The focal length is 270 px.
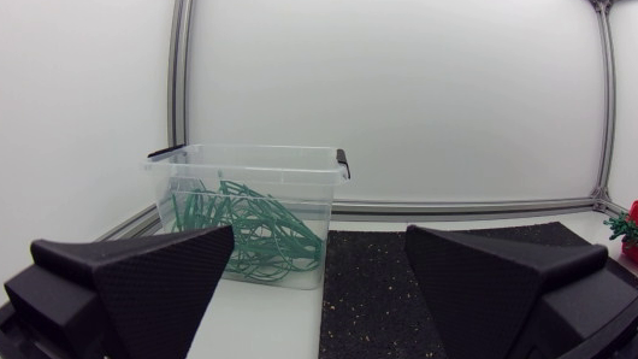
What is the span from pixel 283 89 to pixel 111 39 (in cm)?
39.5

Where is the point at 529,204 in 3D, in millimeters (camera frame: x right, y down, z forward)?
(576, 79, 587)

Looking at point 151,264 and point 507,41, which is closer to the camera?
point 151,264

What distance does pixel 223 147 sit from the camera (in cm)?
47.7

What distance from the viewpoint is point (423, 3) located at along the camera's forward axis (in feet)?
1.701

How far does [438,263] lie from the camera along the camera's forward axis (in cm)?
7.9

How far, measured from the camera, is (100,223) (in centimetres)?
36.3

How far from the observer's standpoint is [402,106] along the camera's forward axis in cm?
59.0

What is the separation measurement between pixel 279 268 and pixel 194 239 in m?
0.293

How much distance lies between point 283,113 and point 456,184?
46.2 cm

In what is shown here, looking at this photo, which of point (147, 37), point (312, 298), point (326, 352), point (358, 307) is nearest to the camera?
point (326, 352)

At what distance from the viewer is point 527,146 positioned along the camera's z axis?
589 mm

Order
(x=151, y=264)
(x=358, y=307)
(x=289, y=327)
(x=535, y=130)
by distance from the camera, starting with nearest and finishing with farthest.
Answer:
(x=151, y=264) → (x=289, y=327) → (x=358, y=307) → (x=535, y=130)

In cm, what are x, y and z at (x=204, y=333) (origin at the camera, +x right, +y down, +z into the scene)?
(-13.1, 17.9, 25.9)

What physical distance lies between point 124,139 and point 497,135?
85.4 cm

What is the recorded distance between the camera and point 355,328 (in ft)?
0.900

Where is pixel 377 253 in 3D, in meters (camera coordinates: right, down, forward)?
(0.098, 0.126, 0.442)

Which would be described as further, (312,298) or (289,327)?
(312,298)

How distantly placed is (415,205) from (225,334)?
1.627 feet

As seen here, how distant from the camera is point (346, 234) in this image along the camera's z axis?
51.0 centimetres

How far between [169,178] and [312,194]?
0.189 metres

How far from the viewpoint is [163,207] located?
1.114 ft

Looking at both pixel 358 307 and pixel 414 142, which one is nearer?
pixel 358 307
